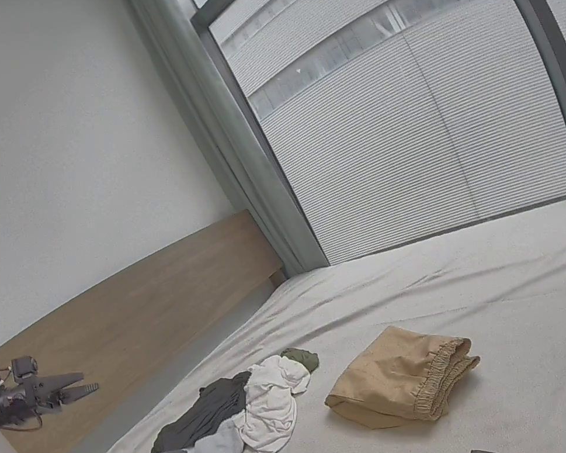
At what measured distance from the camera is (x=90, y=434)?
0.797m

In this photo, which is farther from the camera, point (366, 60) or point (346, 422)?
point (366, 60)

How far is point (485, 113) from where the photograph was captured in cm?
111.3

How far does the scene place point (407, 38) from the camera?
1.202 m

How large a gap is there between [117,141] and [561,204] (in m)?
1.861

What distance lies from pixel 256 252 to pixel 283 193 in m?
0.347

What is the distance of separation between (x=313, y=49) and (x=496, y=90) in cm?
84.9

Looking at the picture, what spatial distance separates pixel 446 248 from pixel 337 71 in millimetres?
968

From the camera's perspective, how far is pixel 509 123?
1069 millimetres

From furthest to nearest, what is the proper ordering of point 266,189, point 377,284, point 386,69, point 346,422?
point 266,189
point 386,69
point 377,284
point 346,422

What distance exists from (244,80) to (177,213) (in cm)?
82.7

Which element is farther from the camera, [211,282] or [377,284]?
[211,282]

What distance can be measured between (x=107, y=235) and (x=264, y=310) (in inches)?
29.59

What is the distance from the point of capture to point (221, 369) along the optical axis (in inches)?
38.09

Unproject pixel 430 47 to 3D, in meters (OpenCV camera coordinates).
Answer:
(0.590, -0.798, 1.162)

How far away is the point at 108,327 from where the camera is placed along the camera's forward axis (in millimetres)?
1002

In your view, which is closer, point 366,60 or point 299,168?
point 366,60

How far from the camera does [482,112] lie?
1.120m

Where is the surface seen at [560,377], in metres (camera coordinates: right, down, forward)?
(0.409, 0.199, 0.294)

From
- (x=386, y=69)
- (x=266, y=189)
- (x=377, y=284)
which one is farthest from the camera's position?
(x=266, y=189)

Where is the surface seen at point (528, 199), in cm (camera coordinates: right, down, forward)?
(104.2, -17.5, 107.7)

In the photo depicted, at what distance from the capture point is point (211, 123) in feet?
5.372

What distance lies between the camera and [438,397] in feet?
1.217
